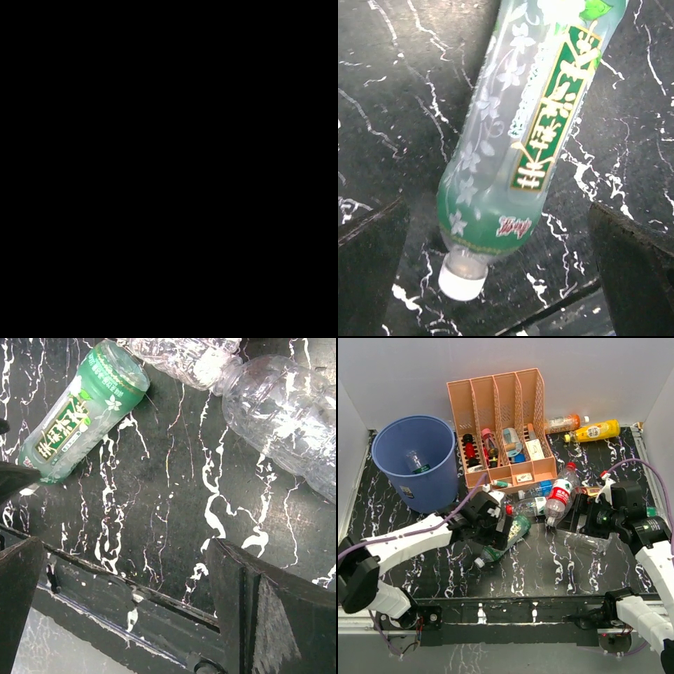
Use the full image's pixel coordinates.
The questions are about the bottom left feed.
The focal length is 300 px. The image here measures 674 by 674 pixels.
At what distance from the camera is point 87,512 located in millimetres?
392

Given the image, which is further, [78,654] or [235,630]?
[78,654]

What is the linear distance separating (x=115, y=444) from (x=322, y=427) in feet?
0.712

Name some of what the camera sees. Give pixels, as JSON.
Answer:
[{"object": "clear bottle", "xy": [333, 457]}]

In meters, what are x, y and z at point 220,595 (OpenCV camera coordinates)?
(0.022, 0.038, 0.130)

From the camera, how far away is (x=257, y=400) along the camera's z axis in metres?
0.214

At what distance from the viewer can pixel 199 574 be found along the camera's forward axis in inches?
13.04

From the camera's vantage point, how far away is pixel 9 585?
0.105m

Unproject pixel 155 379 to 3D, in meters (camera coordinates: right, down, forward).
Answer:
(-0.014, -0.129, 0.310)

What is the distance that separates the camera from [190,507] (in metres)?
0.320

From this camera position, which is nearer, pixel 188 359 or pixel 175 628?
pixel 188 359

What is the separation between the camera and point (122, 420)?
1.111 ft

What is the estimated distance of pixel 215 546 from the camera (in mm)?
140

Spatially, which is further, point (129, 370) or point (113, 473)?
point (113, 473)

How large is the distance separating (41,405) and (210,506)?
0.875 ft

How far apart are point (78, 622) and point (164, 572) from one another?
7.36 inches

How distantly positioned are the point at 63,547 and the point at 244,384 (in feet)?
1.071

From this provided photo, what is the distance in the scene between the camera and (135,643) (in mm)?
395
